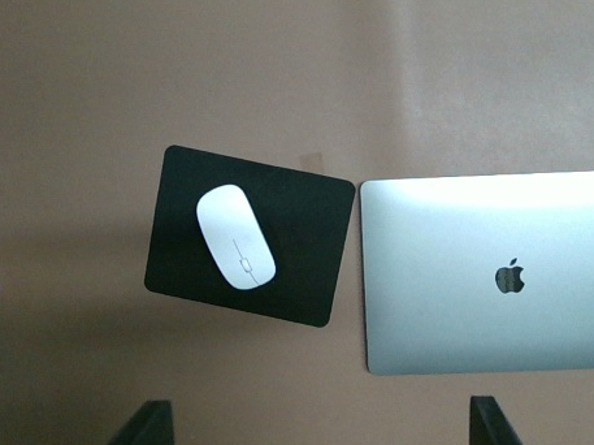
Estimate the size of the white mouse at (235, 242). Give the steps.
Actual span ≈ 11.0 cm
Edge pixels: (213, 189), (255, 287)
Span in pixels = √((255 − 213)² + (287 − 189)²) = 107 px
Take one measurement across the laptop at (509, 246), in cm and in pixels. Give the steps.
Actual span ≈ 20.6 cm
Edge pixels: (507, 175), (514, 369)
Span in pixels = √((514 − 507)² + (369 − 175)²) = 194 px
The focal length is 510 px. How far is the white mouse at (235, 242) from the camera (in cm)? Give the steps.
Distance from the camera = focal length × actual span / span in pixels = 510 × 11.0 / 107 = 52.4 cm
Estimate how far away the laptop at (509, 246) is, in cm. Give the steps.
Distance from the camera = focal length × actual span / span in pixels = 510 × 20.6 / 194 = 54.2 cm
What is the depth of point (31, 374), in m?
0.562
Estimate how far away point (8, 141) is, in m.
0.536
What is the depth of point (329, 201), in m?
0.530
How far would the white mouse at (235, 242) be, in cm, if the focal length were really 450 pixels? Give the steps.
Distance from the camera = focal length × actual span / span in pixels = 450 × 11.0 / 107 = 46.3 cm
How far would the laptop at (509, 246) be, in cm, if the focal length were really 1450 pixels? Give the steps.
Distance from the camera = focal length × actual span / span in pixels = 1450 × 20.6 / 194 = 154.0 cm
